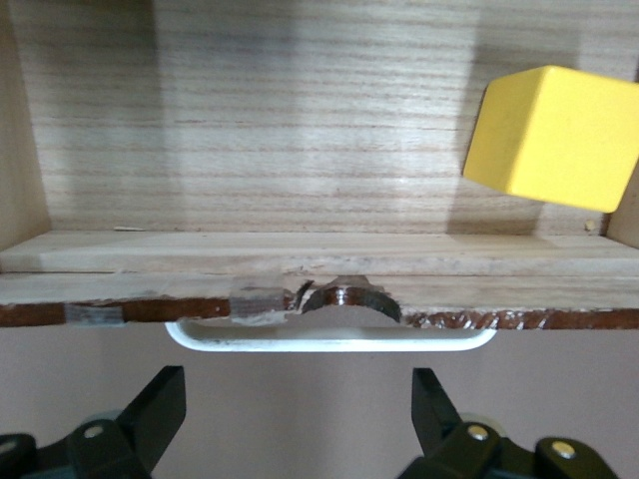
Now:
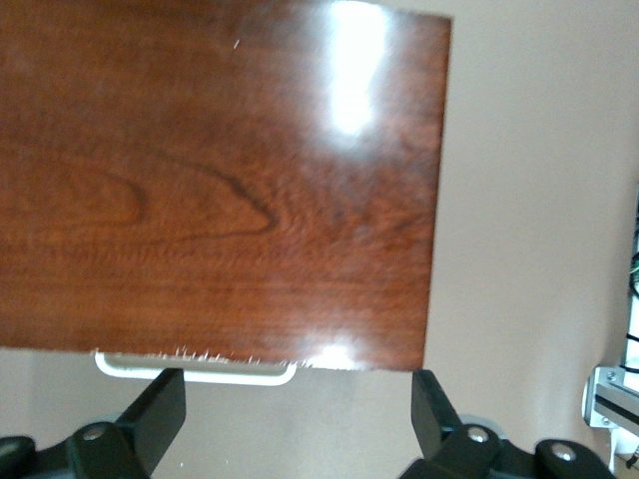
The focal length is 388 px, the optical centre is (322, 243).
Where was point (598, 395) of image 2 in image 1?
out of view
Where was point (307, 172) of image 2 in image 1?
out of view
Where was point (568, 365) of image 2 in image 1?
out of view
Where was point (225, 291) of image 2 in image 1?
out of view
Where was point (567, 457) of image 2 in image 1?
on the gripper
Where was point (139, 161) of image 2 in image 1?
out of view
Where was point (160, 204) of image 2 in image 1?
out of view
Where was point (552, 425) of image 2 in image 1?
out of view
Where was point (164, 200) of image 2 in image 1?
out of view
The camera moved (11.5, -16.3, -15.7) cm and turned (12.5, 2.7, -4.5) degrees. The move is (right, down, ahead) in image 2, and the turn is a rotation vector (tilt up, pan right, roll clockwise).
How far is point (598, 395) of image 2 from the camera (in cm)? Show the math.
Match in image 1: out of view, so can't triangulate
Estimated depth ≈ 49.9 cm
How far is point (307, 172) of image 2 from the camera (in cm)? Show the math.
Match in image 1: out of view, so can't triangulate
Estimated depth ≈ 26.9 cm
